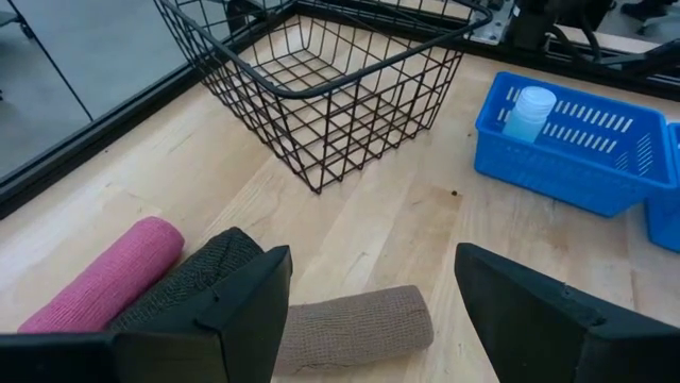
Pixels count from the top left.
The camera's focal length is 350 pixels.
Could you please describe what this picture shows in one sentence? A gripper's two black fingers are over a light wooden table holding pink, dark and brown rolled cloths, a black wire basket, and blue plastic baskets, one with a small white-lidded container inside.
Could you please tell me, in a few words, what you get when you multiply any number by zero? Always zero
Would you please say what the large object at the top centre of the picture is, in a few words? A black wire basket
Tell me: the pink roll seen at (101, 279) or pixel (55, 22), which is nearer the camera? The pink roll seen at (101, 279)
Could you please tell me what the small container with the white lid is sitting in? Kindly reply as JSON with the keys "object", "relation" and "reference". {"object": "small container with white lid", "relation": "in", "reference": "blue plastic basket"}
